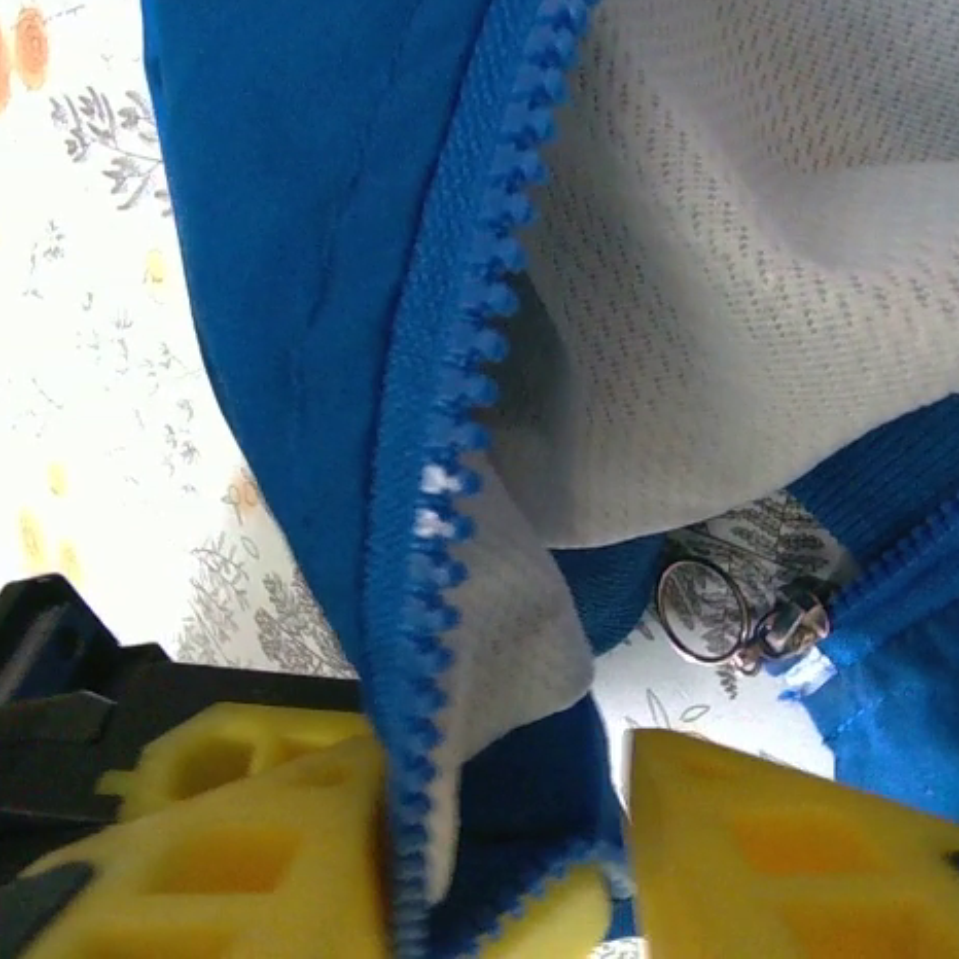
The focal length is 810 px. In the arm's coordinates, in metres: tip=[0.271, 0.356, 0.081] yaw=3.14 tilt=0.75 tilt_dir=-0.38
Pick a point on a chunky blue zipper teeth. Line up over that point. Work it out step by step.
Chunky blue zipper teeth: pixel (542, 7)
Spot straight below the gripper: (757, 612)
Error right in the image ≈ 0.015 m (as if seen from straight overhead; perspective puts the point's pixel left of the landing spot)
Error up in the image ≈ 0.075 m
Image right, in the arm's axes = (cos(yaw), sin(yaw)) = (cos(3.14), sin(3.14)) = (-1.000, 0.002)
Image up, in the arm's axes = (-sin(yaw), cos(yaw)) = (-0.002, -1.000)
Move = error right × image right + error up × image up = 0.015 × (-1.000, 0.002) + 0.075 × (-0.002, -1.000) = (-0.015, -0.075) m
Target = tip + move = (0.271, 0.356) + (-0.015, -0.075) = (0.256, 0.281) m
Length of the move = √((-0.015)² + (-0.075)²) = 0.076 m
Lined up already (within 0.02 m)? 0.076 ≥ 0.02, so no
